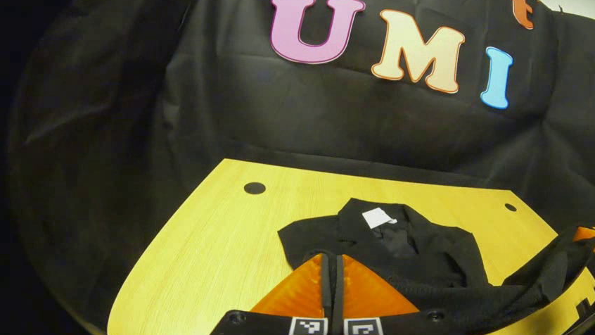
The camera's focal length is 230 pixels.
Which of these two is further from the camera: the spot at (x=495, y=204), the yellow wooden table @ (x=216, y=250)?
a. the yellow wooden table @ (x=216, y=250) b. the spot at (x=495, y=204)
b
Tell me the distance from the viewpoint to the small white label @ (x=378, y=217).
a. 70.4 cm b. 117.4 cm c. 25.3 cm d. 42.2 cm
d
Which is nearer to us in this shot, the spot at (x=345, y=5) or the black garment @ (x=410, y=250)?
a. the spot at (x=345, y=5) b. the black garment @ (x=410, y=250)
b
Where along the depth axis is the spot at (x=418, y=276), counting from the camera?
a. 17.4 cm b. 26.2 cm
b
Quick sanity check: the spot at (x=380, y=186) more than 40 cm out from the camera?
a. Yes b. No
a
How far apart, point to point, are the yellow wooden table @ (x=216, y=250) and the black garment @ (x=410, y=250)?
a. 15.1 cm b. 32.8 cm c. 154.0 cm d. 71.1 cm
b
